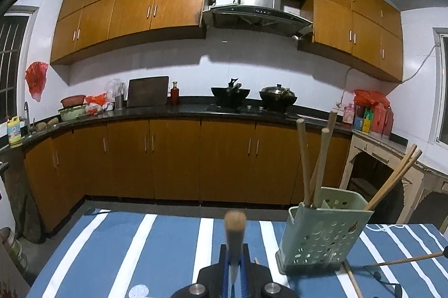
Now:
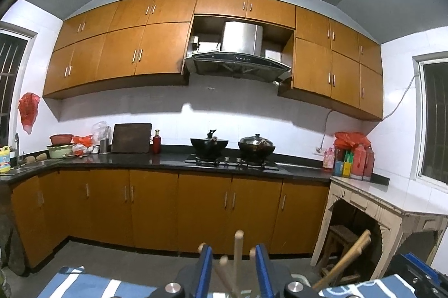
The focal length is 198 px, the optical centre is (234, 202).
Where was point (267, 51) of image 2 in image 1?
[286, 7]
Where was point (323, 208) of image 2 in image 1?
[344, 160]
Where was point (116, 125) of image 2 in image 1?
[130, 81]
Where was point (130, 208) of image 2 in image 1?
[151, 158]
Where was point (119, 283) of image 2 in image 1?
[155, 216]
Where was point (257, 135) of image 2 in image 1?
[279, 85]
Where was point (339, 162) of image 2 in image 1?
[359, 118]
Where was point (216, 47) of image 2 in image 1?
[233, 2]
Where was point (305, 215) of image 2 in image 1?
[326, 166]
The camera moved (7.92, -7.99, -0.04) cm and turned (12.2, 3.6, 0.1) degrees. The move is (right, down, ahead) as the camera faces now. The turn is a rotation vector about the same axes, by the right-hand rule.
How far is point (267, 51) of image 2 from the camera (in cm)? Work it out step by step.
Same point in image 1: (286, 7)
Lens distortion: too large to triangulate
Depth ≈ 157.3 cm
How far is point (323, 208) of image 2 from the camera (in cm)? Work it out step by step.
Same point in image 1: (344, 160)
Lens distortion: too large to triangulate
Depth ≈ 153.9 cm
